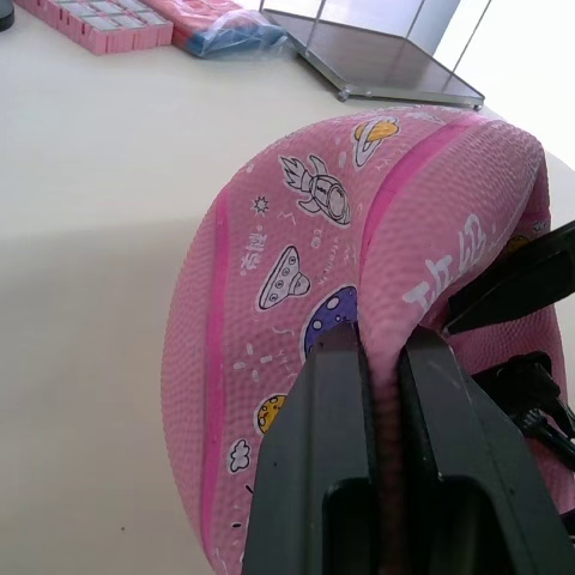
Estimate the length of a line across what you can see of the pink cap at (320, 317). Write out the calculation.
Real size ≈ 12.4 cm
Edge pixels: (197, 535), (440, 108)
Apparent size = √((440 − 197)² + (535 − 108)²) = 491 px
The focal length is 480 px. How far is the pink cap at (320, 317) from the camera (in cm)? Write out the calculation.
Depth = focal length × real size ÷ apparent size = 480 × 12.4 ÷ 491 = 12.1 cm
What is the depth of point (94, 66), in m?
0.369
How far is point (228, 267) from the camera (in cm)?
13.7
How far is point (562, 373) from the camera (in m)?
0.196
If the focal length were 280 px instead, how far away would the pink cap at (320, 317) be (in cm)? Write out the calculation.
Depth = focal length × real size ÷ apparent size = 280 × 12.4 ÷ 491 = 7.1 cm
